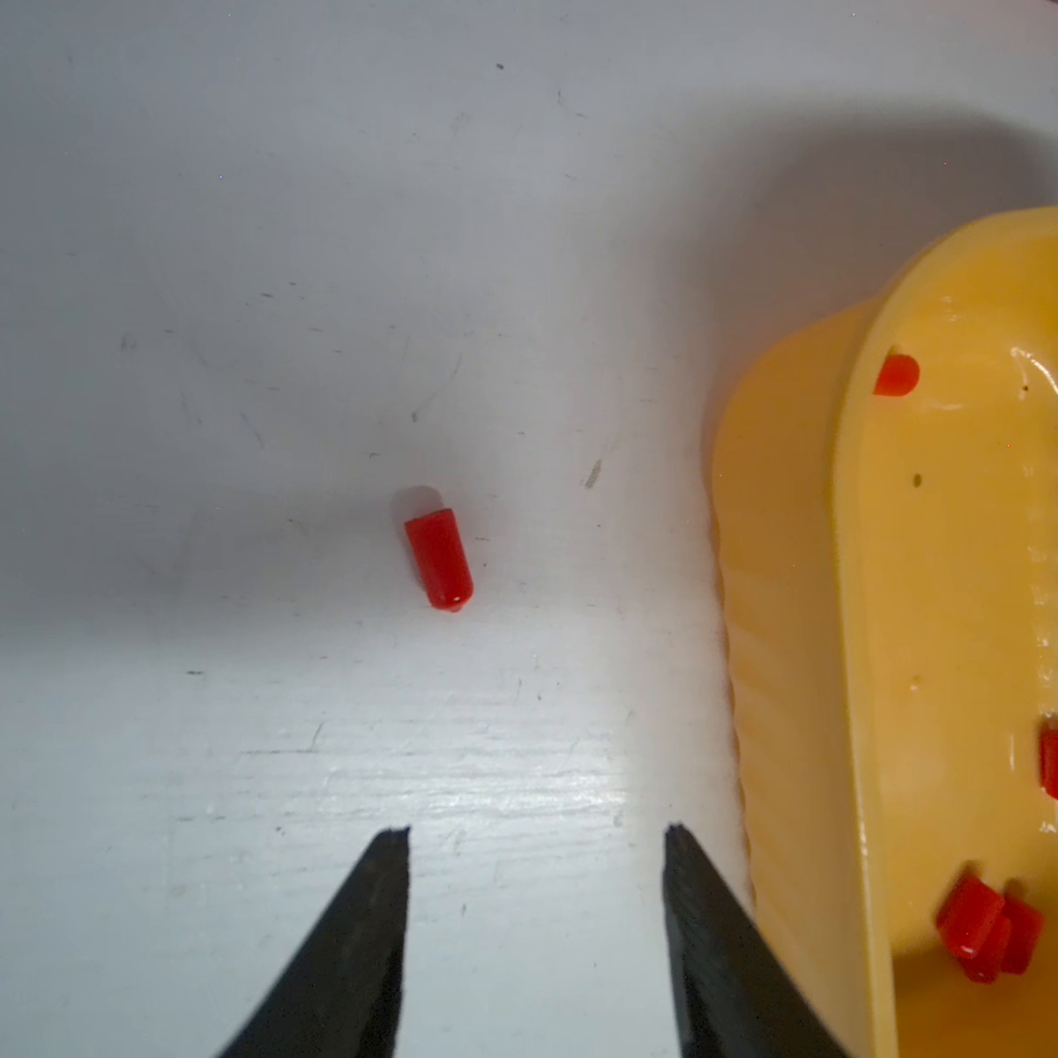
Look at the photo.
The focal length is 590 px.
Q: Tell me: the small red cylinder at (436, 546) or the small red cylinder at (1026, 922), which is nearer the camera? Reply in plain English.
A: It's the small red cylinder at (436, 546).
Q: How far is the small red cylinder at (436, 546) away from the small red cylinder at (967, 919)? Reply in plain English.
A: Estimated: 21.8 cm.
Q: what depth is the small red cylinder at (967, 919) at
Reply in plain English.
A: I'd say 20.2 cm.
